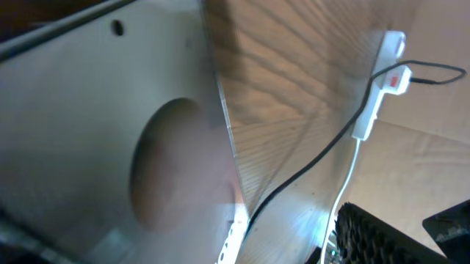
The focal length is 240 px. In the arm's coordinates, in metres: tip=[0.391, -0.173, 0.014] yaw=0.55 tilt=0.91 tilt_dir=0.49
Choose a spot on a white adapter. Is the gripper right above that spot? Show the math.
White adapter: pixel (391, 83)
Spot straight below the gripper: (193, 191)
Offset right in the image ≈ 0.431 m
Offset up in the image ≈ -0.046 m (measured in the arm's xy plane; from this camera angle, the point appears above the landing spot)
Image right, in the arm's axes = (cos(yaw), sin(yaw)) = (cos(0.55), sin(0.55)) = (0.853, 0.523)
Image up, in the arm's axes = (-sin(yaw), cos(yaw)) = (-0.523, 0.853)
Move = offset right × image right + offset up × image up = 0.431 × (0.853, 0.523) + (-0.046) × (-0.523, 0.853) = (0.392, 0.186) m
Goal = tip + move = (0.391, -0.173) + (0.392, 0.186) = (0.783, 0.013) m
Length of the move = √(0.392² + 0.186²) = 0.434 m
Lined up (within 0.02 m)? 0.434 ≥ 0.02, so no
